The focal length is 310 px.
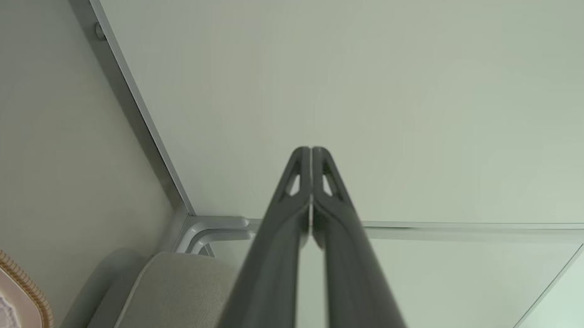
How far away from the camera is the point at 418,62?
0.54 meters

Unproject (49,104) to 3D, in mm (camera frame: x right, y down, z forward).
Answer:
(-437, -108, 540)

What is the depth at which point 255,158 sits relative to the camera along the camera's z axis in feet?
2.48

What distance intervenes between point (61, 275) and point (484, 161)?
0.89 m

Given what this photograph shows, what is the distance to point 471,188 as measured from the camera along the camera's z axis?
0.73 meters

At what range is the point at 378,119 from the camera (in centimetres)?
63.5

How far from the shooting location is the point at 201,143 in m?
0.74

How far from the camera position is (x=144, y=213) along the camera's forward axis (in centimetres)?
82.6

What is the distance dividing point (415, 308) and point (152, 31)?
1.20m

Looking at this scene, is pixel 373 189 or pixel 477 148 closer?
pixel 477 148

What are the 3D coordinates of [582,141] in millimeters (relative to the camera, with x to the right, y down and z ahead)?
(606, -46, 592)

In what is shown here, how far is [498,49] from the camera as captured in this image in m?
0.50

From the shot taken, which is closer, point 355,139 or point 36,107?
point 36,107

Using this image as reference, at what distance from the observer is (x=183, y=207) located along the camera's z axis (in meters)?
1.03

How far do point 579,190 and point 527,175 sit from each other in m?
0.15

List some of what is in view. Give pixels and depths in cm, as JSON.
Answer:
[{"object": "basket", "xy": [7, 265], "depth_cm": 34.2}]

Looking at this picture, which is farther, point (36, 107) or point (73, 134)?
point (73, 134)

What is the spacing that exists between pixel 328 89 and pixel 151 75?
0.37 m
